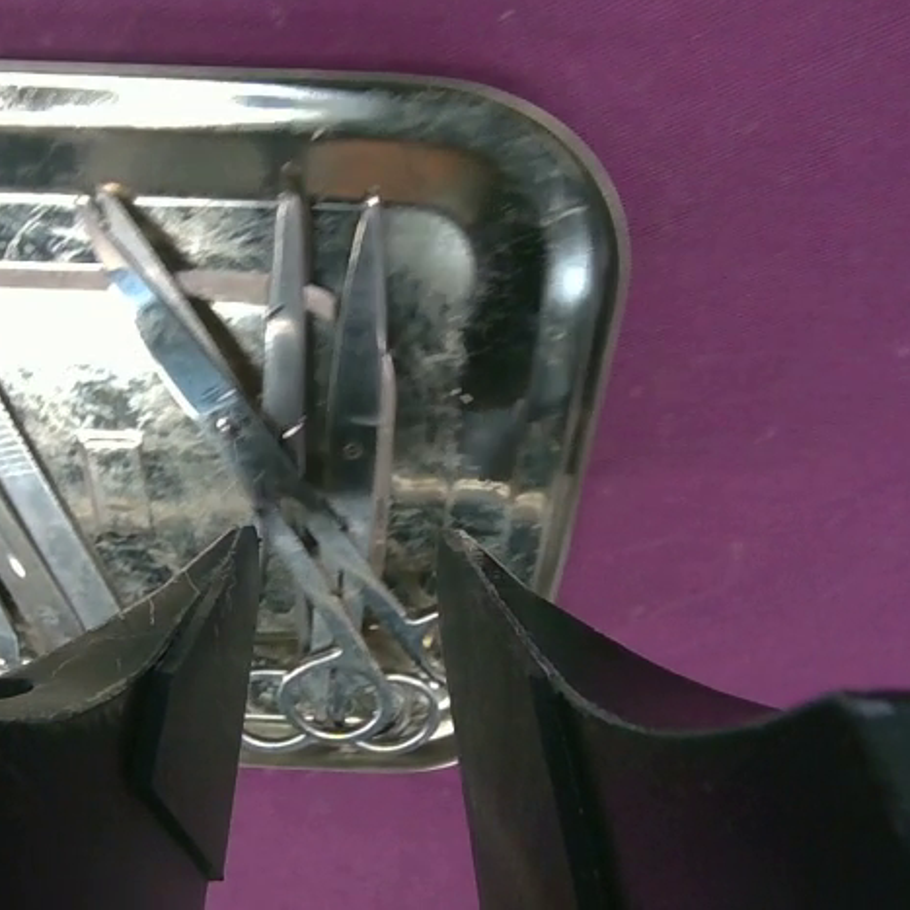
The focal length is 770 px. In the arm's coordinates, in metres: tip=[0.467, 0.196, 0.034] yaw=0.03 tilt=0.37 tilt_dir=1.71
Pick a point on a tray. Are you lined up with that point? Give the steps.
Tray: at (503, 223)
Where the gripper would land: (349, 502)
Error right in the image ≈ 0.027 m
Error up in the image ≈ 0.059 m
Image right, in the arm's axes = (cos(yaw), sin(yaw)) = (cos(0.03), sin(0.03)) = (1.000, 0.030)
Image up, in the arm's axes = (-sin(yaw), cos(yaw)) = (-0.030, 1.000)
Move = error right × image right + error up × image up = 0.027 × (1.000, 0.030) + 0.059 × (-0.030, 1.000) = (0.025, 0.060) m
New position = tip + move = (0.467, 0.196) + (0.025, 0.060) = (0.492, 0.256) m
Distance to move = √(0.025² + 0.060²) = 0.065 m
Lined up (within 0.02 m)? 0.065 ≥ 0.02, so no
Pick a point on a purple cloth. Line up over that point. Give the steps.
Purple cloth: at (772, 119)
Where the gripper would land: (349, 502)
Error right in the image ≈ 0.068 m
Error up in the image ≈ 0.076 m
Image right, in the arm's axes = (cos(yaw), sin(yaw)) = (cos(0.03), sin(0.03)) = (1.000, 0.030)
Image up, in the arm's axes = (-sin(yaw), cos(yaw)) = (-0.030, 1.000)
Move = error right × image right + error up × image up = 0.068 × (1.000, 0.030) + 0.076 × (-0.030, 1.000) = (0.066, 0.078) m
New position = tip + move = (0.467, 0.196) + (0.066, 0.078) = (0.533, 0.274) m
Distance to move = √(0.066² + 0.078²) = 0.102 m
Lined up before moving (within 0.02 m)? 0.102 ≥ 0.02, so no
